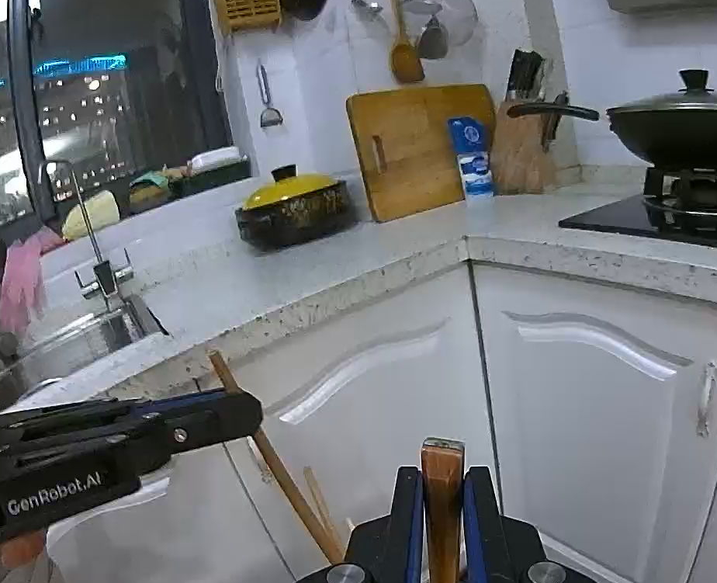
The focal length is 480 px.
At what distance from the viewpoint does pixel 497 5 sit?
1.000 meters

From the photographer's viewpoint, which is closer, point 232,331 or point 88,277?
point 232,331

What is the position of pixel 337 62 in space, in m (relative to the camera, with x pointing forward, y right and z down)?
(0.987, -0.061, -0.513)

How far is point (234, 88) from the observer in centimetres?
110.3

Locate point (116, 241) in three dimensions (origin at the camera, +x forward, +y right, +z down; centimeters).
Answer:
(97.4, -54.5, -12.6)

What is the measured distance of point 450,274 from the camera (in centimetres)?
75.7

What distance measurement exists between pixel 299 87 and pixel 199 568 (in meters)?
1.065

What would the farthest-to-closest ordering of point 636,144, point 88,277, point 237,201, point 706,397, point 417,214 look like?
point 237,201 → point 417,214 → point 88,277 → point 636,144 → point 706,397

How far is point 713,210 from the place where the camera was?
1.917ft

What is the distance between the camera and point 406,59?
99.2 cm

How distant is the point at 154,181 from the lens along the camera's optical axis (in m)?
1.054

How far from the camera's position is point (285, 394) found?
0.634 m

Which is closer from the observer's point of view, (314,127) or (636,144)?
(636,144)

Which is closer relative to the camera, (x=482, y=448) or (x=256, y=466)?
(x=256, y=466)

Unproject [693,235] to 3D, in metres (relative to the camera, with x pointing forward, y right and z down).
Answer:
(0.494, 0.414, -0.086)

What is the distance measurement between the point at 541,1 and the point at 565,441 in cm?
102.4

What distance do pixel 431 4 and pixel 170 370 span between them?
91.5 cm

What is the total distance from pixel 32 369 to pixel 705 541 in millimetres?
1204

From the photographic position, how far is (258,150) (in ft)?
3.693

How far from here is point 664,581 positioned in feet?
1.924

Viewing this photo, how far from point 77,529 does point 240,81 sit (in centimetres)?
98.8

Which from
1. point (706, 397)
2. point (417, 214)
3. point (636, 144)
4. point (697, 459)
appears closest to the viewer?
point (706, 397)

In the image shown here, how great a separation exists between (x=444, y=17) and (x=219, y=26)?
0.534m
